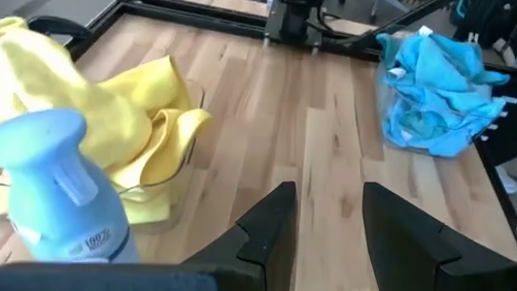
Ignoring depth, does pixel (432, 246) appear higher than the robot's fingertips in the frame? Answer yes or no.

No.

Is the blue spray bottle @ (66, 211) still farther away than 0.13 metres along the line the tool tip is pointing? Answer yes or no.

No

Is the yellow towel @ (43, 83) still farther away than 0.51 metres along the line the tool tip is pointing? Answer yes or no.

No

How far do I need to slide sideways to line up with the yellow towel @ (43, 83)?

It's 27.4 centimetres to the left.

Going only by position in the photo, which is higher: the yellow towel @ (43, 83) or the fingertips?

The yellow towel @ (43, 83) is higher in the photo.

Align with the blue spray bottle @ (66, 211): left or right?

Hmm, left.

